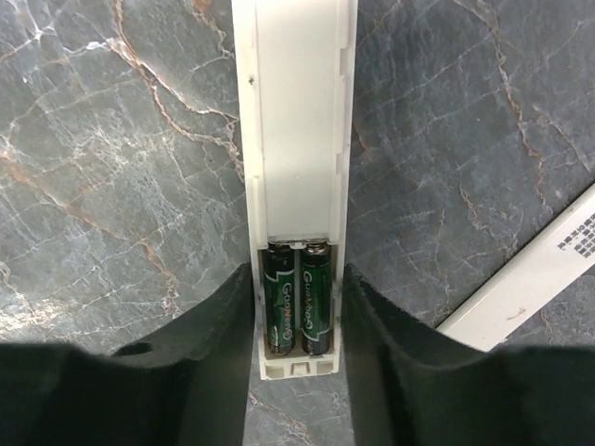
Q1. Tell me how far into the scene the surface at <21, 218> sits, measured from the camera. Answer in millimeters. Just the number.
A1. 138

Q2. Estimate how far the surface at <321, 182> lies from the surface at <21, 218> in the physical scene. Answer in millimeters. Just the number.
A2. 103

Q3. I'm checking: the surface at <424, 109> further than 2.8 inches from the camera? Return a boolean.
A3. true

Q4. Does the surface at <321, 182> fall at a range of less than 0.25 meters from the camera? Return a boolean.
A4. true

